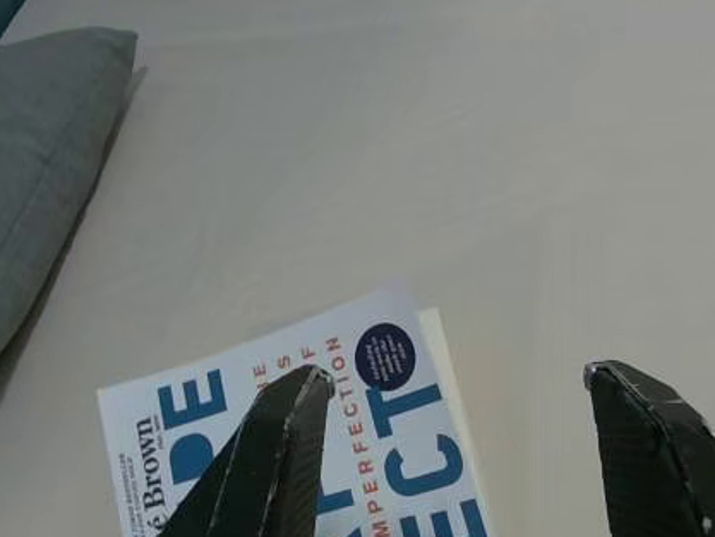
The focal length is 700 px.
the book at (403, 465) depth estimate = 34.1 centimeters
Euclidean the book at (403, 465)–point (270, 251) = 21.0 centimeters
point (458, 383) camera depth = 37.9 centimeters
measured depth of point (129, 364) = 48.8 centimeters
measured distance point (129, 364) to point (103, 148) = 25.8 centimeters
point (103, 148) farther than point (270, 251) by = 16.2 centimeters
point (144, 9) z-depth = 80.5 centimeters
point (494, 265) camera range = 42.6 centimeters
